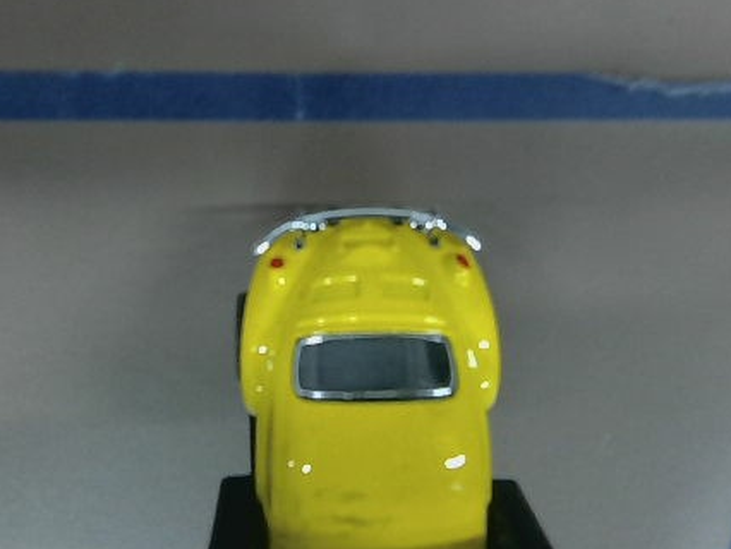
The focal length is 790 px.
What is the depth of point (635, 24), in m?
0.160
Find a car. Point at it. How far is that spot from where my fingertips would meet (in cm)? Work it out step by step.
Where the fingertips would meet: at (366, 526), depth: about 16.0 cm
Car: at (366, 316), depth: about 14.1 cm
Forward = object depth - fingertip depth = 14.1 - 16.0 = -1.9 cm
Right of the fingertips: about -0.1 cm
Down from the fingertips: about -4.4 cm
Straight-line distance = sqrt(forward^2 + right^2 + down^2) = sqrt((-1.9)^2 + (-0.1)^2 + (-4.4)^2) = 4.8 cm
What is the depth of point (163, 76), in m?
0.162
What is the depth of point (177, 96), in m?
0.163
